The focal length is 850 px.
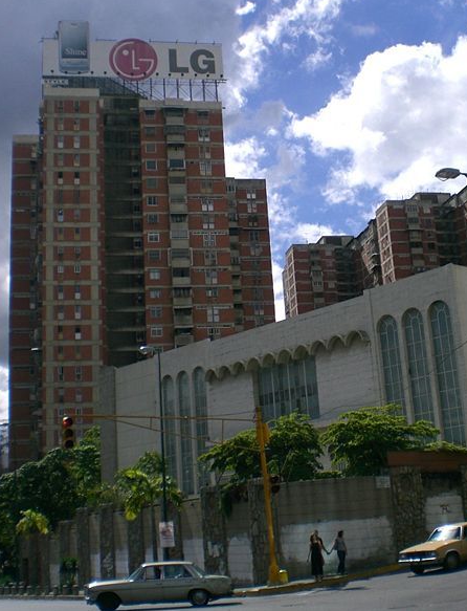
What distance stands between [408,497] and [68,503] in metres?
44.2

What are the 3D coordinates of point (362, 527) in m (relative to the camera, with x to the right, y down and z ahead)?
(4.87, 8.36, 32.05)

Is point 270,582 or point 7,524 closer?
point 270,582

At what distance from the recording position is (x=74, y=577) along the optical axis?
49.6 m

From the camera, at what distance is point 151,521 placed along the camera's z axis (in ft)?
141

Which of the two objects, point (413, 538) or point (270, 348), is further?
point (270, 348)

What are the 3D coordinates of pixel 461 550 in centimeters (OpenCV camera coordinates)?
(697, 750, 2604)

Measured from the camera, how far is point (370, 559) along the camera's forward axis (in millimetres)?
31556

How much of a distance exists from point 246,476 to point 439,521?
11.1 meters

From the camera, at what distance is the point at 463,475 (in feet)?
108

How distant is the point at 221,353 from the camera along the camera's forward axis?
6130cm

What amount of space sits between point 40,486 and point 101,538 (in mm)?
25302

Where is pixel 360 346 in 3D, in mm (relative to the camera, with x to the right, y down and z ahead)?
(7736, 2485, 51706)

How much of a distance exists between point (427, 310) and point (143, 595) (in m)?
27.6

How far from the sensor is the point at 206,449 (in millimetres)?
60550

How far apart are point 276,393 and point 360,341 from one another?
27.5ft

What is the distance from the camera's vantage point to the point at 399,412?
48997 mm

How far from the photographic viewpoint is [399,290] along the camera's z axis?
49686mm

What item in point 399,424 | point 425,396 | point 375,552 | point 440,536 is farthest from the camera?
point 425,396

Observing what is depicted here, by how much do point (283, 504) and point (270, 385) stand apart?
79.7 feet

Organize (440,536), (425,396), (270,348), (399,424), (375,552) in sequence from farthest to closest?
(270,348) → (425,396) → (399,424) → (375,552) → (440,536)

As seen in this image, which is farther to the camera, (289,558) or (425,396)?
(425,396)

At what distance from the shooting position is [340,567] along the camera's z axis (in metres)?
30.1
